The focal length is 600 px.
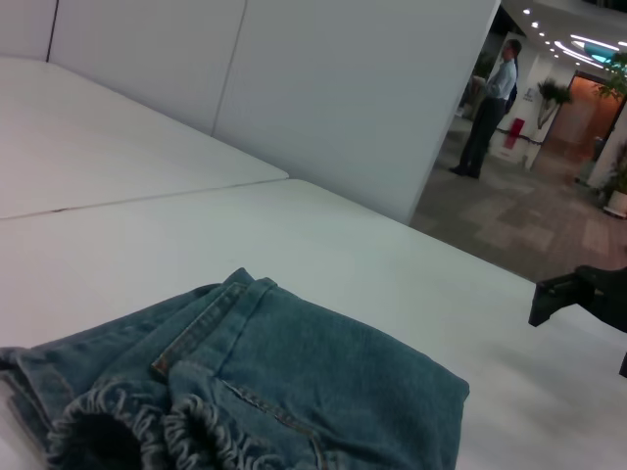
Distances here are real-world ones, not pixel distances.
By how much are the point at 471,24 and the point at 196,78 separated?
472mm

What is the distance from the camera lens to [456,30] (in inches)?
32.84

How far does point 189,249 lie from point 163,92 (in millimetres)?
593

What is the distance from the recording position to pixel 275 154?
99.7cm

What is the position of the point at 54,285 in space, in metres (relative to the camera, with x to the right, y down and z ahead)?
(-0.184, 0.035, 0.438)

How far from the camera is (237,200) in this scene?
755 millimetres

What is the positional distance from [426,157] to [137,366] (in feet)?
2.057

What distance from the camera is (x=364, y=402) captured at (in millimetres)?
407

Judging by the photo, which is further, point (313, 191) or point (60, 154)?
point (313, 191)

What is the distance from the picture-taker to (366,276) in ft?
2.129

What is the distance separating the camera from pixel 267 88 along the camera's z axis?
985mm

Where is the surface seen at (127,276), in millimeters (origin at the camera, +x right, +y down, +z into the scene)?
(-144, 31, 483)

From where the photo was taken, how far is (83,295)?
1.434ft

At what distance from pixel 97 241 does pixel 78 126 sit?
375 millimetres

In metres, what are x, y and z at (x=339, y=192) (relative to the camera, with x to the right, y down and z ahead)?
(0.052, -0.074, 0.957)

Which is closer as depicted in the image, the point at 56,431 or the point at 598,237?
the point at 56,431

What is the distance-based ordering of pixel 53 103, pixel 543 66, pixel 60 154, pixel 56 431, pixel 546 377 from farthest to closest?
pixel 543 66 → pixel 53 103 → pixel 60 154 → pixel 546 377 → pixel 56 431

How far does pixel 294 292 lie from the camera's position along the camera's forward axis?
0.552m

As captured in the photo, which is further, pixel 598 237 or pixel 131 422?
pixel 598 237

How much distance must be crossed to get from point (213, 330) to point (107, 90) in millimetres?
813

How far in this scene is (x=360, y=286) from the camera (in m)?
0.619

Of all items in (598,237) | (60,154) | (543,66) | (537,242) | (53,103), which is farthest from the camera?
(543,66)

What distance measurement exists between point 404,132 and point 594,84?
5.085 metres
